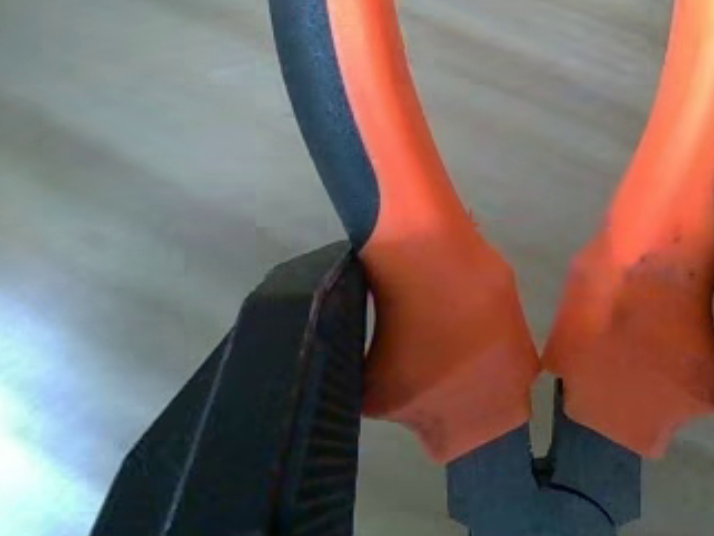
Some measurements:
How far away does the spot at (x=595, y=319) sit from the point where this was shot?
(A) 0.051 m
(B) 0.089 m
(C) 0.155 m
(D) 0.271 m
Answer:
B
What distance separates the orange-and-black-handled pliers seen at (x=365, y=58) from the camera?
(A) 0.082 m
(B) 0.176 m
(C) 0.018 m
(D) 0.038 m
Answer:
A
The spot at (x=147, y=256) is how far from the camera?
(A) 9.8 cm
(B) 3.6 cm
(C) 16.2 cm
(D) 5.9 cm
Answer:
C
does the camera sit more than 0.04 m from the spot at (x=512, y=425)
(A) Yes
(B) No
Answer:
A
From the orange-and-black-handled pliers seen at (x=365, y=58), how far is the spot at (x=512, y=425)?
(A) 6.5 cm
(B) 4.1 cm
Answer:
B
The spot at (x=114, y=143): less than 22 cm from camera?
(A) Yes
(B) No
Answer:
A
